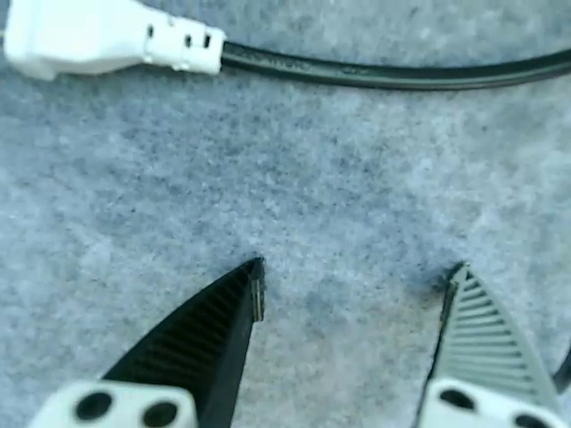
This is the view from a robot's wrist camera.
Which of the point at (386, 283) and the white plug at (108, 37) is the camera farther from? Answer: The point at (386, 283) is the more distant one.
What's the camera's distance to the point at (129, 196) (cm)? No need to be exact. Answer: Depth: 11 centimetres.
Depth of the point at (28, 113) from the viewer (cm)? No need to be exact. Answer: 10 centimetres, roughly.
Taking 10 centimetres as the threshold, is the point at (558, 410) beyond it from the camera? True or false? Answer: False.
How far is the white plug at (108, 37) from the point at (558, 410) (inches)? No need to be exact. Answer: It's about 4 inches.
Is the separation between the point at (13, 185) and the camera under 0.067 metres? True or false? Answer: False.
